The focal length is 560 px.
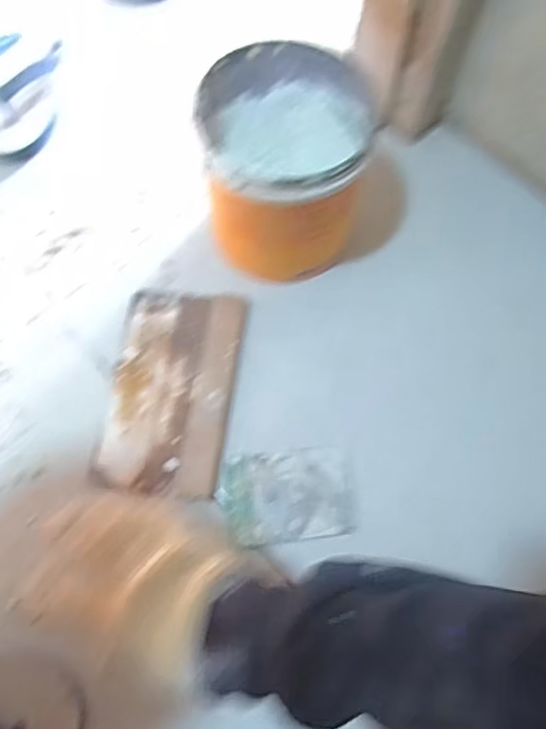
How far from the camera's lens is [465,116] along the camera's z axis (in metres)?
0.645

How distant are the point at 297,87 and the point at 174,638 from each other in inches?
18.15

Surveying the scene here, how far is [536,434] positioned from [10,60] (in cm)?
68.5

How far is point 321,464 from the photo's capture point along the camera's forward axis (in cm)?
51.9

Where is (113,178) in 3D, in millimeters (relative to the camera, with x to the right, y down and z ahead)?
(-177, -206, 620)

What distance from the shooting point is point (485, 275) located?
0.612 m

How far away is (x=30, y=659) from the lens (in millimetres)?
452

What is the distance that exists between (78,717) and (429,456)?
0.377 m

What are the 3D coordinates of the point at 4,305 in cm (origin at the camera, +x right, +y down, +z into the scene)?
(-27.1, -6.0, 56.7)

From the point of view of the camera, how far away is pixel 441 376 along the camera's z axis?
585 mm

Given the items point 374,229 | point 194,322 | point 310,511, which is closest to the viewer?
point 310,511

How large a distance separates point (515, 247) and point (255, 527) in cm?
41.5

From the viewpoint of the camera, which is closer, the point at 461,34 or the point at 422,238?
the point at 461,34

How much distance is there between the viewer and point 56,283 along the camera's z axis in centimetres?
57.7

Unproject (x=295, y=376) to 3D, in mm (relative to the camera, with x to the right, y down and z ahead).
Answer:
(23, 12, 588)

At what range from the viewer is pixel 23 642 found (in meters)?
0.457

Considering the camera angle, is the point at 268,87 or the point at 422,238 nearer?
the point at 268,87

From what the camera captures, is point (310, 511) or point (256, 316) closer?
point (310, 511)

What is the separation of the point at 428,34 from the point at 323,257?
23.1cm

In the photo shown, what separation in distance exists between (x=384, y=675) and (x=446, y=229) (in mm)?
488

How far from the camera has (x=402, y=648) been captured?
282mm

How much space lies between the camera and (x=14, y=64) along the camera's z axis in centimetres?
61.6

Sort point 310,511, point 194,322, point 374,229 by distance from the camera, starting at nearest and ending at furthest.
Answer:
point 310,511
point 194,322
point 374,229
